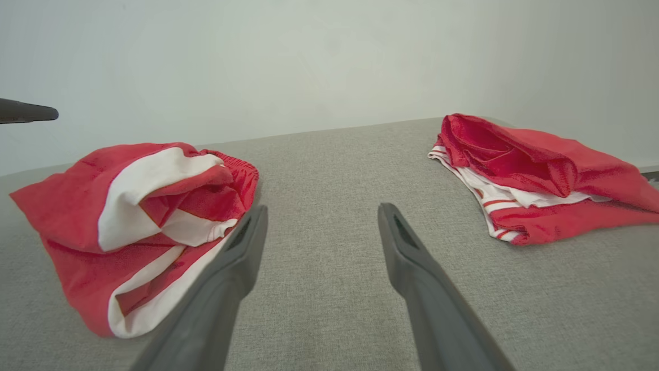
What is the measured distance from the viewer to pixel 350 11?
1.836 ft

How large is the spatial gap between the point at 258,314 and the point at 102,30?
0.68 meters

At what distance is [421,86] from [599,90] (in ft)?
1.55

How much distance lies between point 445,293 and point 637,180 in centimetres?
31.3

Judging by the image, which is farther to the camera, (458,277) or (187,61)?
(187,61)

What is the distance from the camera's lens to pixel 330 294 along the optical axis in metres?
0.21

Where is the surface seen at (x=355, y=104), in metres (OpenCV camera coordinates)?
(0.062, -0.193, 0.661)

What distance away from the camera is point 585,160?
0.25m

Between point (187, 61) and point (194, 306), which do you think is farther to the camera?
point (187, 61)

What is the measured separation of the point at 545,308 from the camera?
0.19 metres

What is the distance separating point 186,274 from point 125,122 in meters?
0.61

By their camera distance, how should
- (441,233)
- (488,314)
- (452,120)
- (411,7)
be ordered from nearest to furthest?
1. (488,314)
2. (441,233)
3. (452,120)
4. (411,7)

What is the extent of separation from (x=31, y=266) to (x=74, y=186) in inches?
5.18

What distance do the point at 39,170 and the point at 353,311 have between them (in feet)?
2.04

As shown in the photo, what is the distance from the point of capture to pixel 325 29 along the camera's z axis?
1.885ft

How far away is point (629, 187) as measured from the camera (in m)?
0.24

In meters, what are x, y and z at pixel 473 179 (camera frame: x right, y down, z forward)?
(0.154, -0.006, 0.294)

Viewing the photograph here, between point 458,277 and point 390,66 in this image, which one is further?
point 390,66

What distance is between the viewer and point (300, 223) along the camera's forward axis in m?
0.27

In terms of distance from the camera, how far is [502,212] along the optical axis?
24.0 cm

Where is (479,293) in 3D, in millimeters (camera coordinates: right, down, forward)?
(109, 79, 199)

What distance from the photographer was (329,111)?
2.185 ft

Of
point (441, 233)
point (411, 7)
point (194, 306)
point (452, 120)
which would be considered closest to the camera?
point (194, 306)
